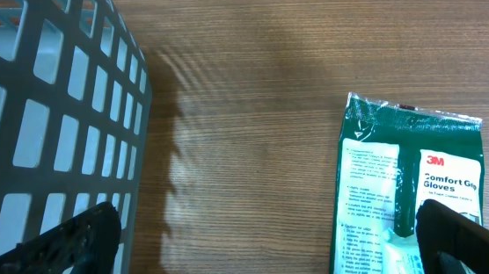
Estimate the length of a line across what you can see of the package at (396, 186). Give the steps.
Physical size ≈ 13.1 cm
Opposite edges: (336, 182), (482, 193)
Apparent size = √((482 - 336)² + (193 - 182)²) = 146 px
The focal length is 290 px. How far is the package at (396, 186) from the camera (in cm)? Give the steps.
Depth = focal length · physical size / apparent size = 290 · 13.1 / 146 = 26.0 cm
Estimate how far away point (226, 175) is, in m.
0.272
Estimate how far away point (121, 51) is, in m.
0.203
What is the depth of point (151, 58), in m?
0.306
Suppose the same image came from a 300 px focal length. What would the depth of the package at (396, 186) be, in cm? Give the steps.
Depth = focal length · physical size / apparent size = 300 · 13.1 / 146 = 26.9 cm
